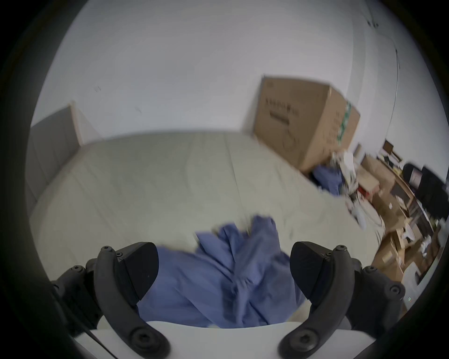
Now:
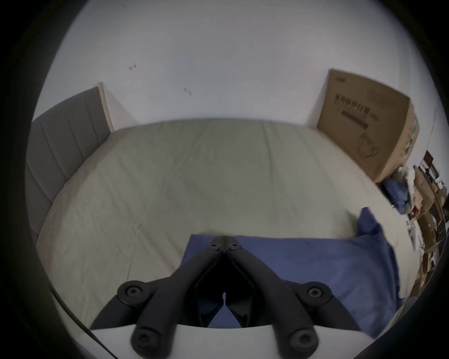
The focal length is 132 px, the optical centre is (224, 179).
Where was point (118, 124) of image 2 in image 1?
[86, 139]
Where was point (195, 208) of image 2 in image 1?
[128, 188]
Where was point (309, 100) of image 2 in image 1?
[242, 108]
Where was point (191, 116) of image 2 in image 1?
[142, 130]
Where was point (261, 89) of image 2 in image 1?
[196, 104]
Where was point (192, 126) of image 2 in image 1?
[140, 139]
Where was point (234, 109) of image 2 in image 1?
[175, 123]
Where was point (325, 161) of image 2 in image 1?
[240, 155]
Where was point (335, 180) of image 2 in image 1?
[242, 167]
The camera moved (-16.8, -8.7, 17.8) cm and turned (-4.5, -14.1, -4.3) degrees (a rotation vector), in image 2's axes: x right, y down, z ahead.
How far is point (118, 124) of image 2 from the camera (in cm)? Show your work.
Same point in image 1: (86, 139)
Lens distortion: too large to triangulate
Depth by eye ≈ 68.0 cm
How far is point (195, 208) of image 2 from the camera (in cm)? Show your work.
Same point in image 1: (128, 188)
Lens distortion: too large to triangulate
Depth by eye ≈ 27.5 cm
